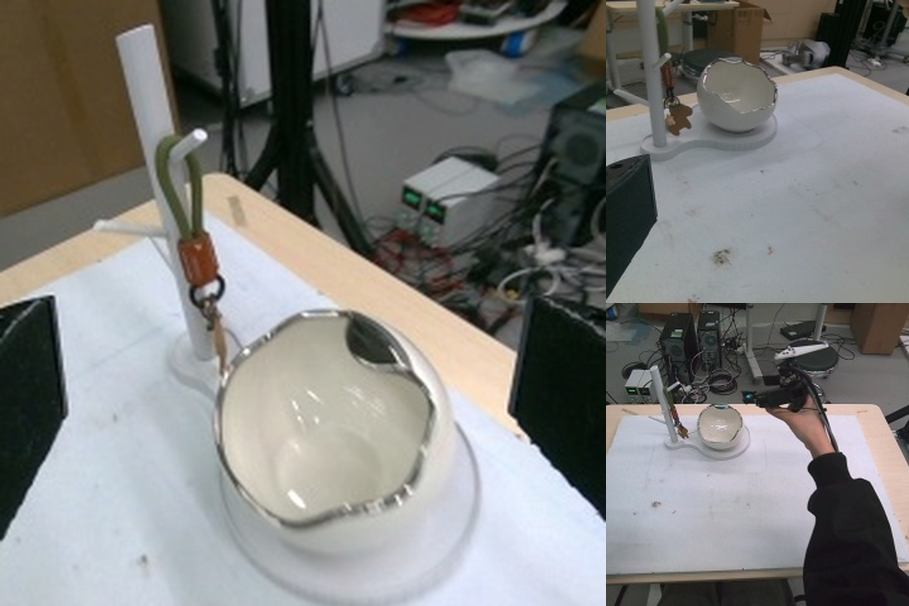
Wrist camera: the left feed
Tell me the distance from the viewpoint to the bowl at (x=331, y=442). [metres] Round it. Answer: 0.35 metres
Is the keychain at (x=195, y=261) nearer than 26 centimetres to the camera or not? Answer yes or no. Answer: No
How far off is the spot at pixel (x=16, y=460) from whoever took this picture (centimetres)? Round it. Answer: 8 centimetres
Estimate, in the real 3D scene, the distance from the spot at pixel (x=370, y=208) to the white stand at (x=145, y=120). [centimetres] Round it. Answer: 153 centimetres
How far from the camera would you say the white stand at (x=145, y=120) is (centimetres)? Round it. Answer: 29 centimetres
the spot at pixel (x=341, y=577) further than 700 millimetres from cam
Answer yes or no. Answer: No
